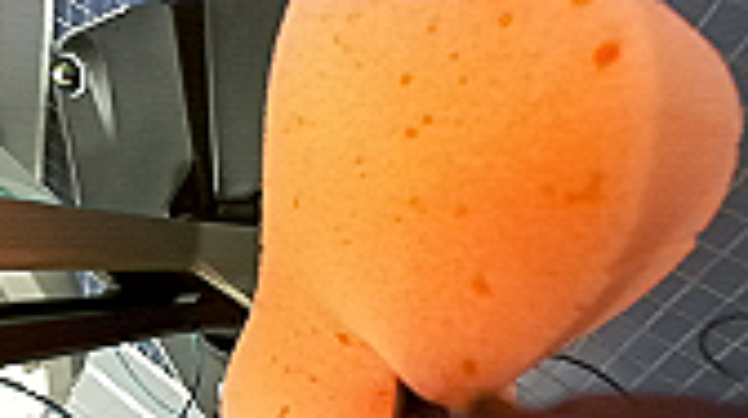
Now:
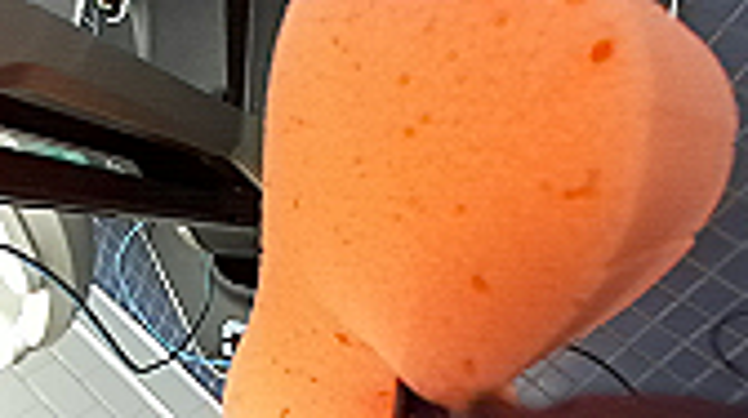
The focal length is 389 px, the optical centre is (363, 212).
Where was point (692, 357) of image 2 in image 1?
[682, 361]
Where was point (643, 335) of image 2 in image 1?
[633, 343]
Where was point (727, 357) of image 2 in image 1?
[715, 359]
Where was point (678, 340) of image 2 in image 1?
[668, 345]
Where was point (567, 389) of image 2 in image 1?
[563, 395]
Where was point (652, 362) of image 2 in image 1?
[644, 367]
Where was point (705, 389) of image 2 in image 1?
[697, 389]
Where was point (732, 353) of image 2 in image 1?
[720, 355]
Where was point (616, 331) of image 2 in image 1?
[607, 340]
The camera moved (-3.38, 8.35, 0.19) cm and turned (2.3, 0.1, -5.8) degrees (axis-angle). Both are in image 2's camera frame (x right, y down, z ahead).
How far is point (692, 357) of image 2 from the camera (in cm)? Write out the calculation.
In image 1: (682, 361)
Lens distortion: small
Without the rotation = (682, 361) rotated by (-2.3, -0.1, 5.8) degrees = (669, 411)
Parallax in y = 411 - 357 = 54 px
Pixels from centre = 411 - 212 = 199 px
Depth = (focal length · move down - pixels from centre · move ahead) / parallax = (389 · 8.35 - 199 · 0.19) / 54 = (3248.15 - 37.81) / 54 = 3210.34 / 54 = 59.5 cm
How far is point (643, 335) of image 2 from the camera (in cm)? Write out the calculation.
In image 1: (633, 343)
Lens distortion: small
Without the rotation = (633, 343) rotated by (-2.3, -0.1, 5.8) degrees = (621, 388)
Parallax in y = 388 - 335 = 53 px
Pixels from centre = 388 - 212 = 176 px
Depth = (focal length · move down - pixels from centre · move ahead) / parallax = (389 · 8.35 - 176 · 0.19) / 53 = (3248.15 - 33.44) / 53 = 3214.71 / 53 = 60.7 cm
